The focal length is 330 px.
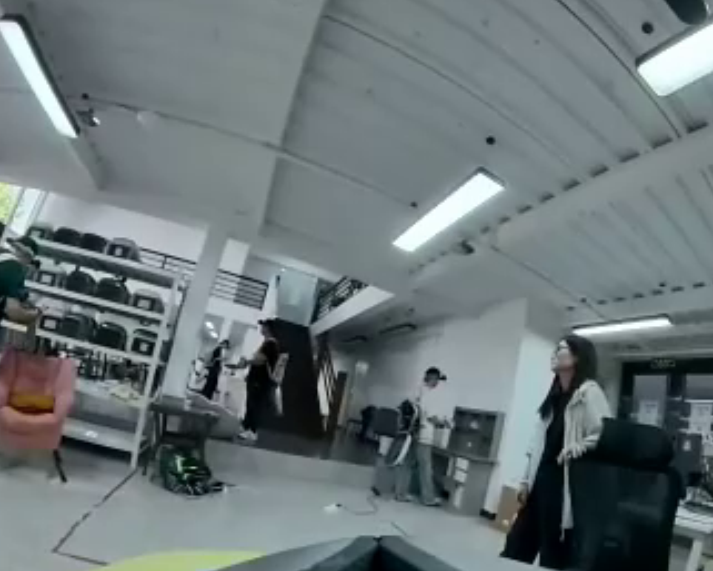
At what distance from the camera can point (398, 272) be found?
4454mm

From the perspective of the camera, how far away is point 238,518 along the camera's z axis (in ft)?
6.469

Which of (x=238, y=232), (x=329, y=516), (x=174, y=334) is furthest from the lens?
(x=238, y=232)

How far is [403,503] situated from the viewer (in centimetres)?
318.7

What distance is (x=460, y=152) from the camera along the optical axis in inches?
91.79

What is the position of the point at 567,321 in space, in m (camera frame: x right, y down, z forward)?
(2.894, 0.370, 4.158)

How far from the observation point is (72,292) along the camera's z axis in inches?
105.57

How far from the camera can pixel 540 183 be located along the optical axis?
234.0 centimetres

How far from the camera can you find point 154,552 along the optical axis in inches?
49.32

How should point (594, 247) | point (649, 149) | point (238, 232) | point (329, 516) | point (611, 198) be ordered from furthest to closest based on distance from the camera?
point (238, 232) > point (594, 247) > point (329, 516) > point (611, 198) > point (649, 149)

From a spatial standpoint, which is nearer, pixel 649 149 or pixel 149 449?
pixel 649 149

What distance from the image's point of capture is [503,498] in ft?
9.369

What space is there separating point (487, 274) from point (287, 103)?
2771 mm

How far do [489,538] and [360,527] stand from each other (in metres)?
1.323

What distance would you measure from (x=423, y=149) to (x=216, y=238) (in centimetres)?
243.4

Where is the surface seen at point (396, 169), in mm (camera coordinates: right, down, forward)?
(305, -918, 2689)

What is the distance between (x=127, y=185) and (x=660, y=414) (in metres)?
7.621

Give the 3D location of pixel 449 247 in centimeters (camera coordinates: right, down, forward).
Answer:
(98.7, -42.4, 359.3)

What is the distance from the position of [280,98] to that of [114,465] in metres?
3.073

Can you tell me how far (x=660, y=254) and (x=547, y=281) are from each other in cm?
123.1

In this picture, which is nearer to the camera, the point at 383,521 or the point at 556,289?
the point at 383,521

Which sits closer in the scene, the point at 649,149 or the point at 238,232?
the point at 649,149

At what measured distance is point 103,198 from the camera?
343.6cm
